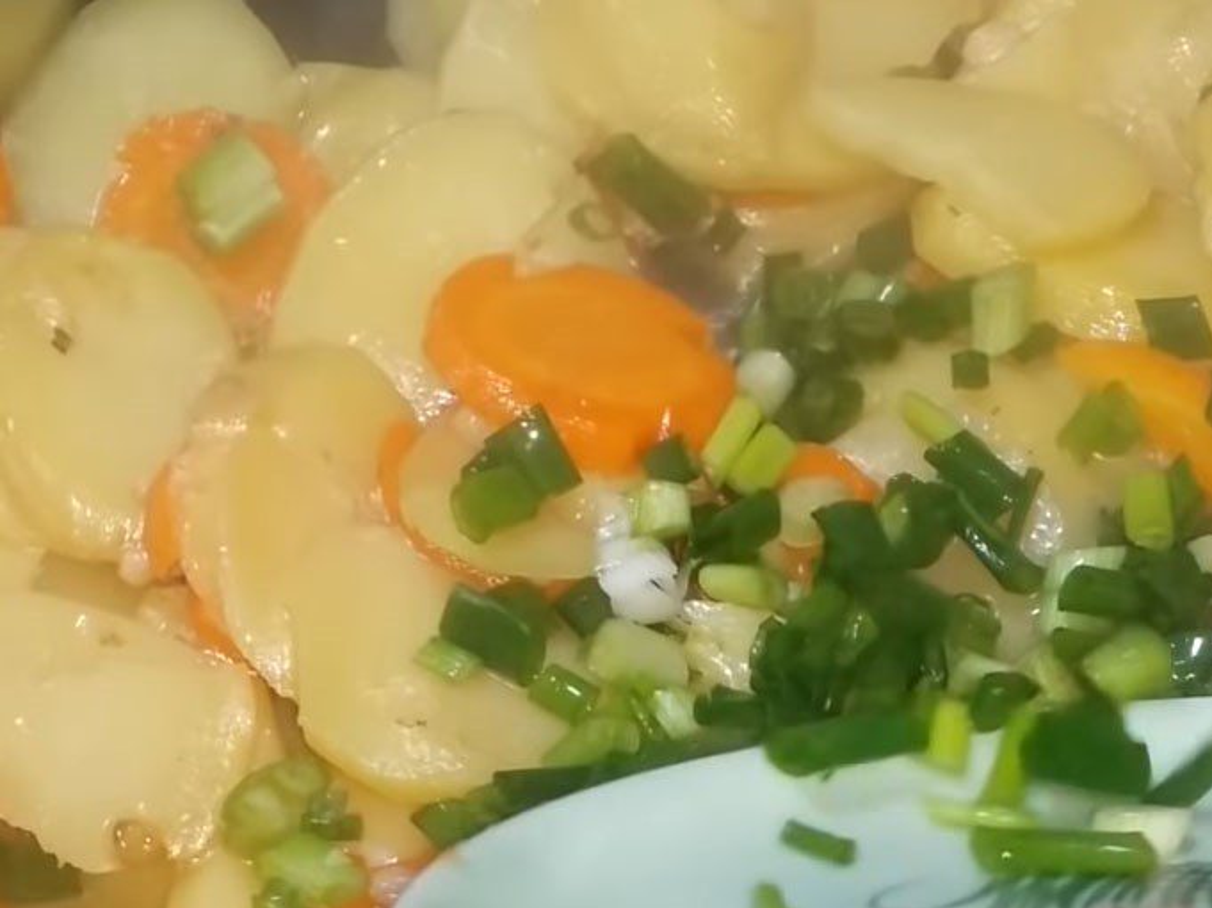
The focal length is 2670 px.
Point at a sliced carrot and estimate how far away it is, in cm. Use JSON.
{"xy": [579, 356], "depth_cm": 32.9}
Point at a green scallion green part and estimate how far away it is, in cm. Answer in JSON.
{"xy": [230, 193], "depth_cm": 34.6}
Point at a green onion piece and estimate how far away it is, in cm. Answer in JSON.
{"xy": [1063, 853], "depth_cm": 28.6}
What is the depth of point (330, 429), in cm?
32.5
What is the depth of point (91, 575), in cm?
33.1
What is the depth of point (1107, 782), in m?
0.29
